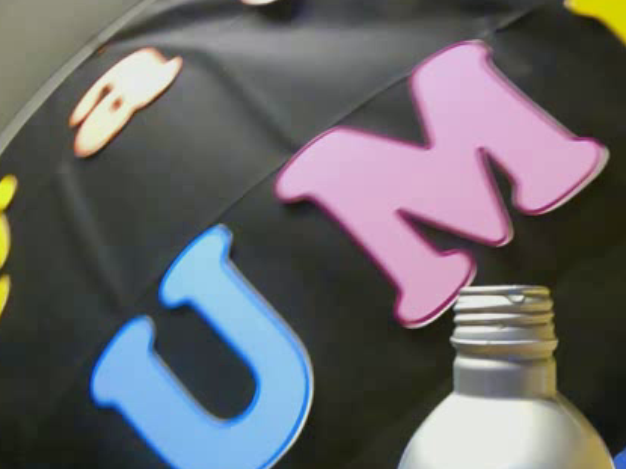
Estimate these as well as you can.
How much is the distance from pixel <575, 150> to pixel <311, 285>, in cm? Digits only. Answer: 35.0
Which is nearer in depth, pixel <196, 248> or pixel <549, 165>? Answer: pixel <549, 165>
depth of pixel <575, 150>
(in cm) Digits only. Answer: 48.8
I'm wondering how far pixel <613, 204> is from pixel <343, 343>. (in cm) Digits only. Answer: 35.5
